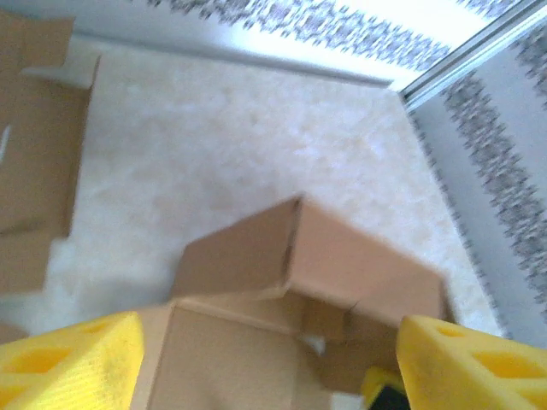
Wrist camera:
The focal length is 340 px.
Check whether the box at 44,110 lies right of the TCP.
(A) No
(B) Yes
A
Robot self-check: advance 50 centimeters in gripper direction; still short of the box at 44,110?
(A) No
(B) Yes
A
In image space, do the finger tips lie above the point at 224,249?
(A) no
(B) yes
A
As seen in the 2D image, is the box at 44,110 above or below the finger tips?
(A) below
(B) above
B
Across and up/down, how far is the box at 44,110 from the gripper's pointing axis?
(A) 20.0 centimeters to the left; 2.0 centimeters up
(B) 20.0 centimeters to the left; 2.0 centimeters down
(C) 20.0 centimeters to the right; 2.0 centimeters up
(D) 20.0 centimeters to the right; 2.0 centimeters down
A
